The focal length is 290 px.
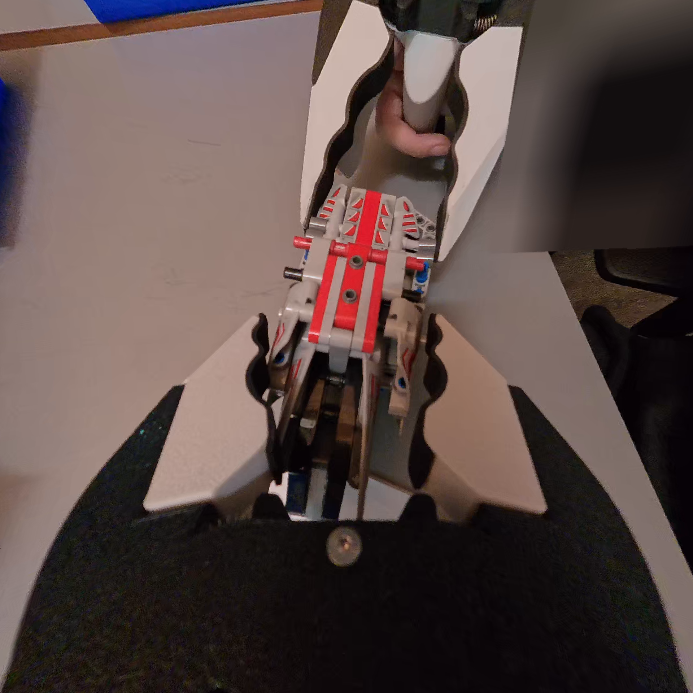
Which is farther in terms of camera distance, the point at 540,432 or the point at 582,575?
the point at 540,432

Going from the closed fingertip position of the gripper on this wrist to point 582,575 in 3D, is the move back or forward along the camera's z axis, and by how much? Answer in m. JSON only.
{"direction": "back", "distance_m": 0.103}

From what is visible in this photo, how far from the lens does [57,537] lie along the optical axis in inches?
2.16

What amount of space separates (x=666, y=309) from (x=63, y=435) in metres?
0.626

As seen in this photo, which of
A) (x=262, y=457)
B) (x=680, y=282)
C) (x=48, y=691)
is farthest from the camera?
(x=680, y=282)

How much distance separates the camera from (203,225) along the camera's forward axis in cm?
22.7

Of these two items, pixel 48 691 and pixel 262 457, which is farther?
pixel 262 457

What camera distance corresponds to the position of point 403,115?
0.192 metres

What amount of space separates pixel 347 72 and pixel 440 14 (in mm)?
51

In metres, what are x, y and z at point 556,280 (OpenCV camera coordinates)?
(0.154, -0.048, 0.214)

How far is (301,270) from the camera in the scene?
4.70 inches

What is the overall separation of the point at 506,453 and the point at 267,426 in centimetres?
6.0

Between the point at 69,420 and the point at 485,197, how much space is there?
0.338 metres

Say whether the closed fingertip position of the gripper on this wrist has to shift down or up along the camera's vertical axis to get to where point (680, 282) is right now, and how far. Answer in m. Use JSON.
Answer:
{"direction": "up", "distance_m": 0.041}

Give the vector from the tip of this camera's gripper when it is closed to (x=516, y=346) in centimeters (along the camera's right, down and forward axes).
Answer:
(11.7, 1.4, 4.8)

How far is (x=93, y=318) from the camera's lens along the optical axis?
0.674ft

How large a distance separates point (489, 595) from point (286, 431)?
7.9 centimetres

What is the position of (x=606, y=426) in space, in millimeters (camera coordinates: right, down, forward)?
(166, 51, 185)

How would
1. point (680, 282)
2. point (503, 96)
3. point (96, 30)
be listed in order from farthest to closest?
point (96, 30) > point (680, 282) > point (503, 96)

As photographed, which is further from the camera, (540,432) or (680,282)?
(680,282)

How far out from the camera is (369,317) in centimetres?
10.9

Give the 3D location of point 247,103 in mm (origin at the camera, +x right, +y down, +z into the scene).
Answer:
(-90, -219, 262)

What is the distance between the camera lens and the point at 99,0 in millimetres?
274

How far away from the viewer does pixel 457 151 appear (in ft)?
0.434

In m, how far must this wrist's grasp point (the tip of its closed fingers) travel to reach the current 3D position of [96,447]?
0.177

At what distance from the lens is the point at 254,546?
5.0 cm

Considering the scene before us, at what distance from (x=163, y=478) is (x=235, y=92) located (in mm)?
335
